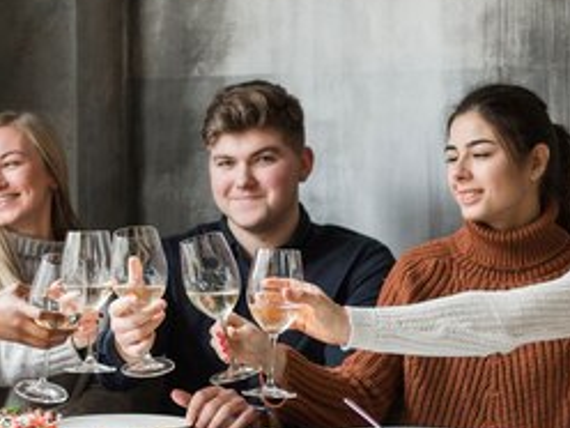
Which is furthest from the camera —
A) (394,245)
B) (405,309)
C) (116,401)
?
(394,245)

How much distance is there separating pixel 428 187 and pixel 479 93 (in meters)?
0.82

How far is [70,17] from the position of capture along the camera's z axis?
428cm

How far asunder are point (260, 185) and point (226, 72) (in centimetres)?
90

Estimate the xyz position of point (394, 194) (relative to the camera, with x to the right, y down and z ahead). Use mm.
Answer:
(253, -45, 4171)

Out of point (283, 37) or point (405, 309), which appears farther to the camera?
point (283, 37)

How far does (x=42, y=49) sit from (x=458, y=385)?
5.18 ft

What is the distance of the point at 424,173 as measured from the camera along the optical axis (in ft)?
13.6

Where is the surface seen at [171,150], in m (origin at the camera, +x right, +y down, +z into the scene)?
(-0.28, -0.16, 4.40)

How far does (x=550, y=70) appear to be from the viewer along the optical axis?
3.99 meters

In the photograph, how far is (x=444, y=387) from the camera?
10.6ft

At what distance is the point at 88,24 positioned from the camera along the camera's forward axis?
4314 mm

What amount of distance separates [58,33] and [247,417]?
1.74 metres

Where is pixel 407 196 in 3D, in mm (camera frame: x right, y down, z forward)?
(284, -40, 4161)

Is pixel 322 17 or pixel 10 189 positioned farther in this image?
pixel 322 17

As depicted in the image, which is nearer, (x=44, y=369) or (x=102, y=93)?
(x=44, y=369)

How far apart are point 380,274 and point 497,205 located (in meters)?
0.37

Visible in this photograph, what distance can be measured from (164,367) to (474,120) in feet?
3.17

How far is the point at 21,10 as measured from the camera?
4.33 metres

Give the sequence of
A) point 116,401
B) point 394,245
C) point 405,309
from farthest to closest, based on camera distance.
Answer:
1. point 394,245
2. point 116,401
3. point 405,309

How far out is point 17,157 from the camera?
354cm

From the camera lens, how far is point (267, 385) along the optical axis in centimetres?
256

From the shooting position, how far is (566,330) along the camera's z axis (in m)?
2.94
